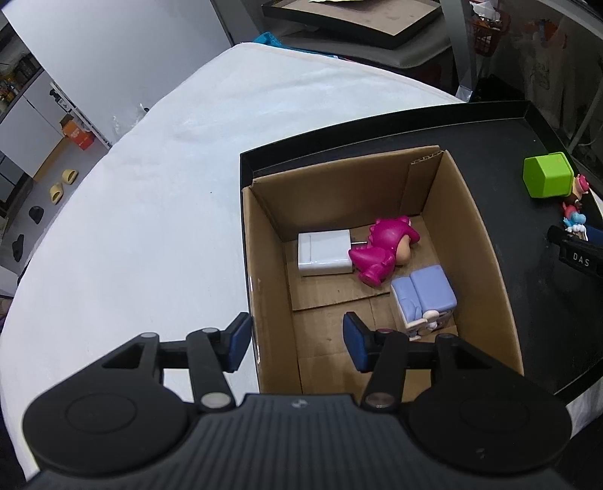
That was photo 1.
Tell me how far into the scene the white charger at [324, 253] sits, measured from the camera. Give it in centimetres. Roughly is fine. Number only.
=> 24
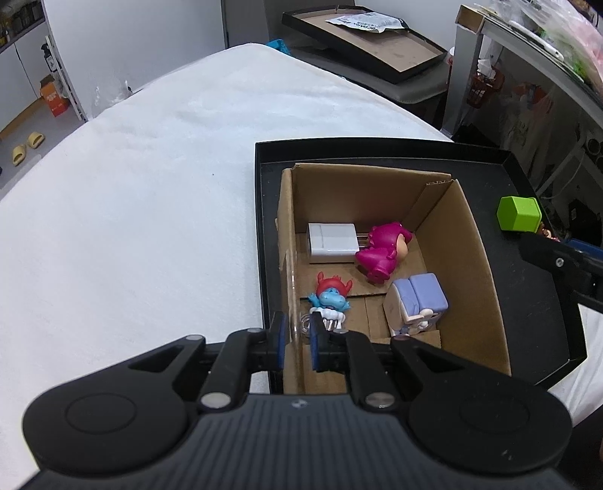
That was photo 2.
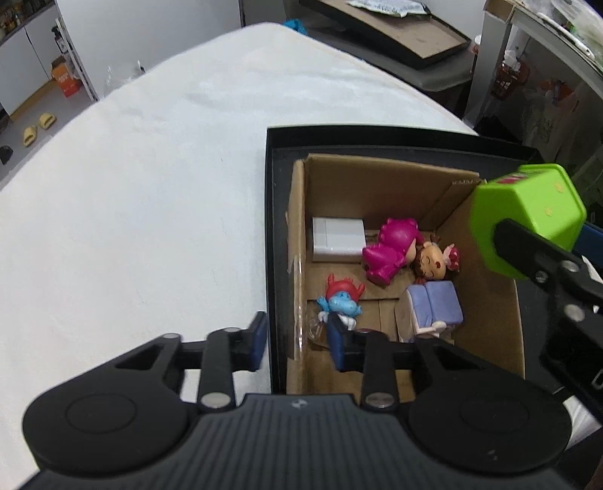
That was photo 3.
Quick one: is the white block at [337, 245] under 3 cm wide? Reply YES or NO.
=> NO
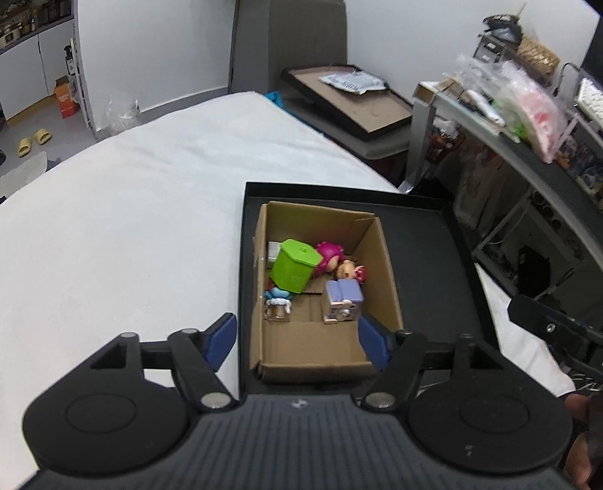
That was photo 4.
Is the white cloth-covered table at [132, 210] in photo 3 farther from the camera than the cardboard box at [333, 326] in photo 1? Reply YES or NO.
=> YES
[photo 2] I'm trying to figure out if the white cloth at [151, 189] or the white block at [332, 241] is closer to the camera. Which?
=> white block
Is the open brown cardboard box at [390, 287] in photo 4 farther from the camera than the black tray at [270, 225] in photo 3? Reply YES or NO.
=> YES
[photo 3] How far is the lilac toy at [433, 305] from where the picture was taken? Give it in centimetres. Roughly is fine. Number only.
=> 19
